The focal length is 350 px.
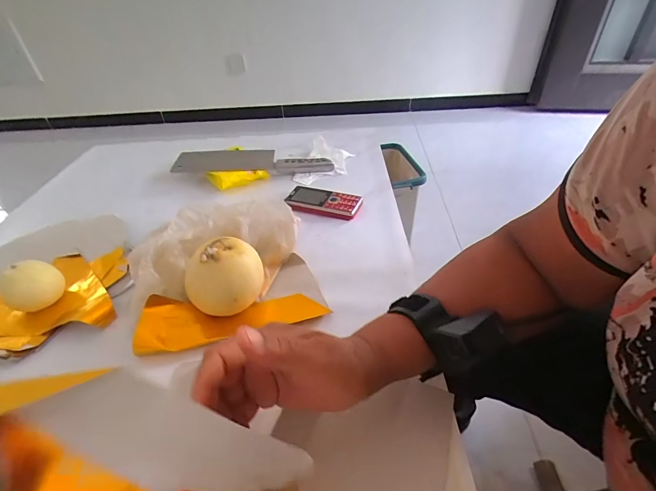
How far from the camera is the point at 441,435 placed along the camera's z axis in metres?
0.296

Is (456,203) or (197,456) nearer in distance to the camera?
(197,456)

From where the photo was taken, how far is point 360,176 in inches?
24.18

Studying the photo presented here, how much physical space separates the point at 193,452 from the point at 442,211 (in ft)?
3.702

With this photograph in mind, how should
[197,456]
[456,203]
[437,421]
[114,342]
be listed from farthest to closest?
[456,203] → [114,342] → [437,421] → [197,456]

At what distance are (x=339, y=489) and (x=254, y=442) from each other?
0.132 m

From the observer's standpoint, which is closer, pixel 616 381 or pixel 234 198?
pixel 616 381

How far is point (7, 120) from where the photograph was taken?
1.290 metres

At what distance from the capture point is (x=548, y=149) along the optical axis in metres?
1.288

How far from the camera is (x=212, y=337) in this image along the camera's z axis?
37.0cm

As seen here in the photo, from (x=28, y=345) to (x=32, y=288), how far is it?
0.223 ft

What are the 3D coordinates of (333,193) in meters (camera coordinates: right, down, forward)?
(0.009, -0.082, 0.546)

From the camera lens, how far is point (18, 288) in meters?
0.402

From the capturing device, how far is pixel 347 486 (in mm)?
274

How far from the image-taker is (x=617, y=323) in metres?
0.272

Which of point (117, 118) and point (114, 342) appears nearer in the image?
point (114, 342)

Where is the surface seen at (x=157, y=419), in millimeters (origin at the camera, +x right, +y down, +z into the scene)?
(-81, 82, 163)

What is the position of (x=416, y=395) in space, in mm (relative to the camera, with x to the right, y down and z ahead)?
(82, 139, 319)

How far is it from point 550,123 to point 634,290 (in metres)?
1.311

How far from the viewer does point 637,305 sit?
248mm

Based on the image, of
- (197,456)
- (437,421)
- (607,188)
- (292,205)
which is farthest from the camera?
(292,205)

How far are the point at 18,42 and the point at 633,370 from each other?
2308 mm

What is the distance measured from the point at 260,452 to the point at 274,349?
0.055 metres
